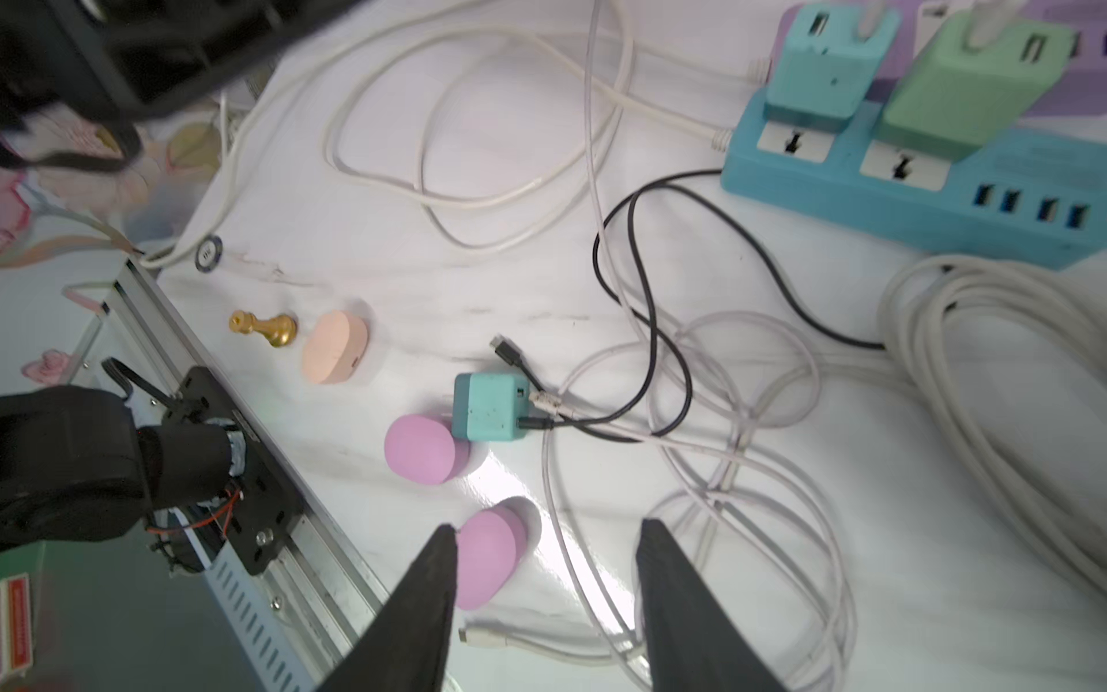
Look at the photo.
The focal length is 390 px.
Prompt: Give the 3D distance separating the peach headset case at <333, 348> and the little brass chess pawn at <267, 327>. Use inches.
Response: About 3.4 in

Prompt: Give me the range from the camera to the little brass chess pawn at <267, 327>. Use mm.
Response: About 342 mm

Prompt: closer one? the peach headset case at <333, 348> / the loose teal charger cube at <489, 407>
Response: The loose teal charger cube

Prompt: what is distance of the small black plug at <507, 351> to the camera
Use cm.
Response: About 27.5 cm

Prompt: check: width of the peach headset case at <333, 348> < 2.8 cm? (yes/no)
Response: No

